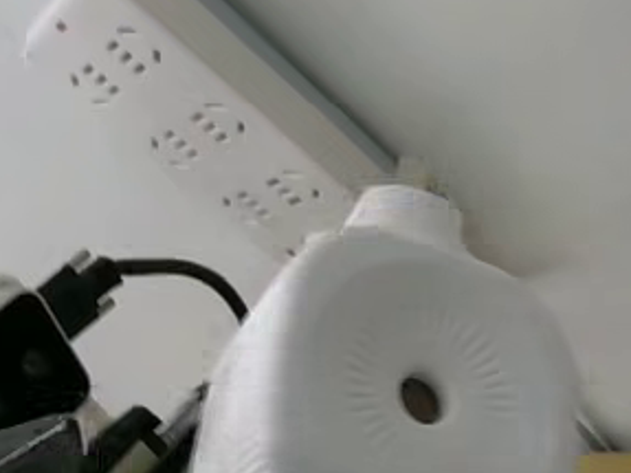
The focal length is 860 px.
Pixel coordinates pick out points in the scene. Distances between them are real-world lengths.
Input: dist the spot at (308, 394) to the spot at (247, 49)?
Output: 9.3 inches
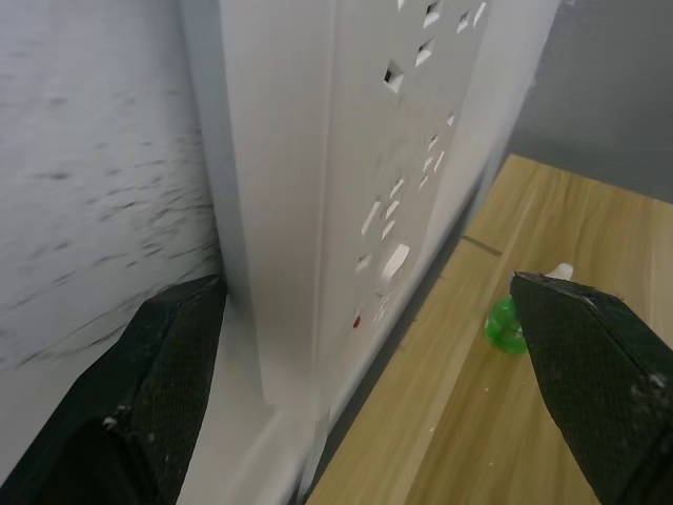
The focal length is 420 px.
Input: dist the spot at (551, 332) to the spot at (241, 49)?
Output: 3.0 inches
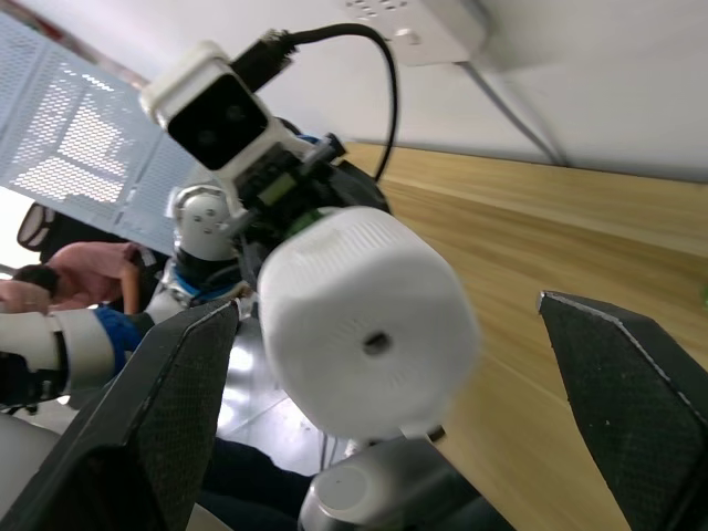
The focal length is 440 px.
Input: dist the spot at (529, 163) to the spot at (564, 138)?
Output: 2.9 inches
